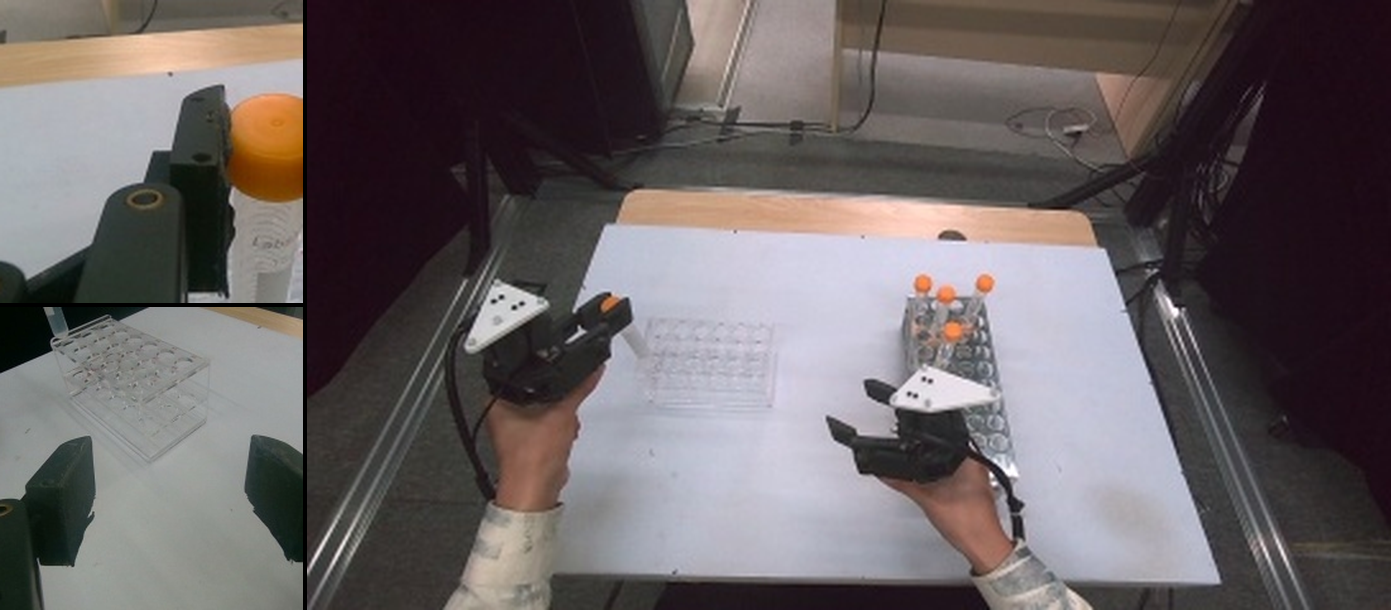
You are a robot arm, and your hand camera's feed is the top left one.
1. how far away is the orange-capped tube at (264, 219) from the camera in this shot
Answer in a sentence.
I'd estimate 10.0 centimetres.
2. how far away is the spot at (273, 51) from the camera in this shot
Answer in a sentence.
I'd estimate 50.2 centimetres.
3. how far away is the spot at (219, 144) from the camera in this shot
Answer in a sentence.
I'd estimate 8.2 centimetres.
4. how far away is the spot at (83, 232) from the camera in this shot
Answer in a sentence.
I'd estimate 30.5 centimetres.
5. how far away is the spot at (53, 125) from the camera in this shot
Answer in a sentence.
I'd estimate 37.4 centimetres.
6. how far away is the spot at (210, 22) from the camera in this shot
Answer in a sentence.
I'd estimate 185.2 centimetres.
